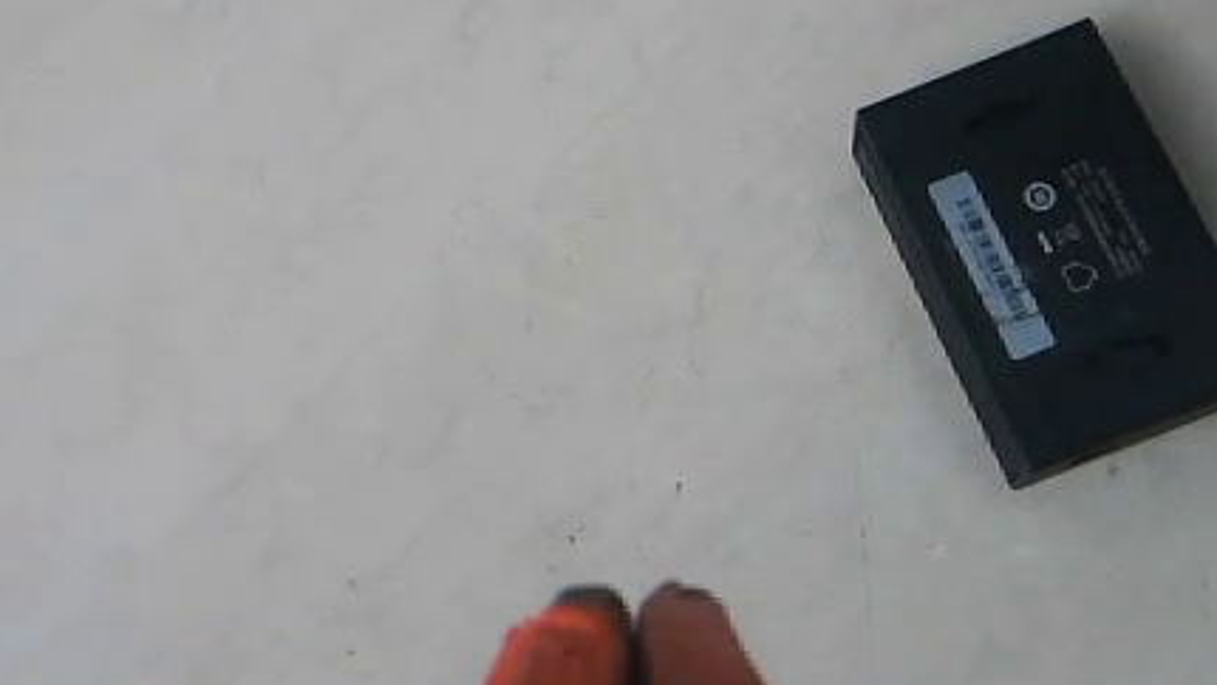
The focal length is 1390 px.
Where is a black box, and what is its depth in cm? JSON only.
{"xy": [1093, 321], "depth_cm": 26.6}
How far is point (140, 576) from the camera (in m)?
0.296
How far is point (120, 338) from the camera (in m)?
0.312
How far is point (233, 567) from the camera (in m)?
0.295
